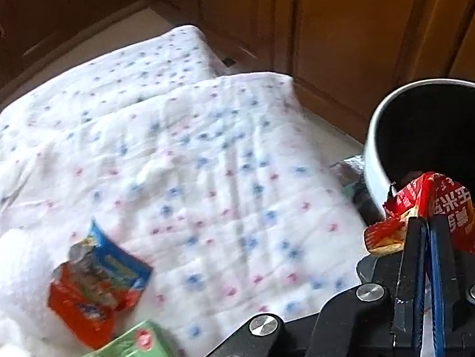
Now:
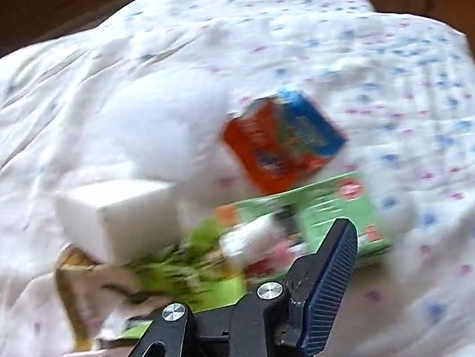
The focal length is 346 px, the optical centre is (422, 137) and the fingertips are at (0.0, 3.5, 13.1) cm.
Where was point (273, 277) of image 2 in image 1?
out of view
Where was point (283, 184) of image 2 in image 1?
[107, 329]
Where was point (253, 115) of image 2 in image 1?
[59, 280]
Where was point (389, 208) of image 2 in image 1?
[196, 337]
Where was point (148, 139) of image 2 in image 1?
out of view
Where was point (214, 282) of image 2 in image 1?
out of view
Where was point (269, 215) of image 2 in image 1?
out of view
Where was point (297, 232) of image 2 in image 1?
out of view
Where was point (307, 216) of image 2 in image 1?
out of view
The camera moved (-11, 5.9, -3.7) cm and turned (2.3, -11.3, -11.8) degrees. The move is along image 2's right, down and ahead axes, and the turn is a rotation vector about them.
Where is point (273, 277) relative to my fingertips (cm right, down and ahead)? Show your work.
Same point in image 1: out of view, so can't triangulate
Depth ≈ 14.1 cm
Right of the camera ≈ -7.0 cm
Down from the camera ≈ 6.5 cm
Offset = (right, down, depth) - fingertips = (-7.0, 6.5, 14.1) - (0.0, 3.5, 13.1) = (-7.0, 3.0, 1.0) cm
If I closed now, would that point be between the fingertips? no
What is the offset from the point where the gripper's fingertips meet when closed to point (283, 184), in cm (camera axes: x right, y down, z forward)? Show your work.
Same point in image 1: (107, 329)
Lens distortion: too large to triangulate
Depth ≈ 18.9 cm
Right of the camera ≈ -8.1 cm
Down from the camera ≈ 2.7 cm
Offset = (right, down, depth) - fingertips = (-8.1, 2.7, 18.9) - (0.0, 3.5, 13.1) = (-8.1, -0.8, 5.8) cm
If I closed now, would that point be between the fingertips? no
